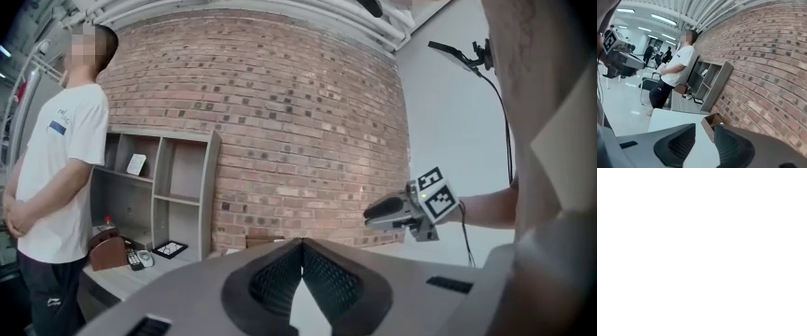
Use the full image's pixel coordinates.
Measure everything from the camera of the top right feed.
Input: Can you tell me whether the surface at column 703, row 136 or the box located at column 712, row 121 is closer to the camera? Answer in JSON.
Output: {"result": "surface at column 703, row 136"}
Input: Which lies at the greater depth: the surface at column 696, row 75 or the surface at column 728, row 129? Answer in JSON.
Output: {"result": "surface at column 696, row 75"}
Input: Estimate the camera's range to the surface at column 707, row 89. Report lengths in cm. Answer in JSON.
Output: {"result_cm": 99.3}
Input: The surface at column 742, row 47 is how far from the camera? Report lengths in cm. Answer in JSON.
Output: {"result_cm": 67.0}
